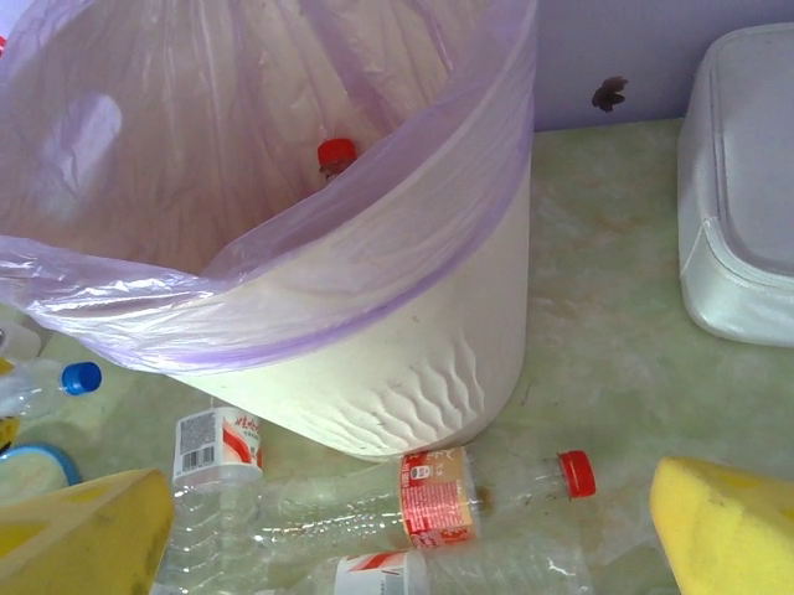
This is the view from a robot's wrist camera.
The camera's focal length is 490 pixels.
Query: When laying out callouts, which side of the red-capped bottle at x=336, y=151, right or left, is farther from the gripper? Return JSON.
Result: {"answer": "left"}
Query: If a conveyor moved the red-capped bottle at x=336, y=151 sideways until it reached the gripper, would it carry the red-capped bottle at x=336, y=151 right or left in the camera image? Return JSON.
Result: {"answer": "right"}
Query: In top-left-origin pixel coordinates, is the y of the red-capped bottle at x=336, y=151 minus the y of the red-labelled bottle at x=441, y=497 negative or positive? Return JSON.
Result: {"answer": "negative"}
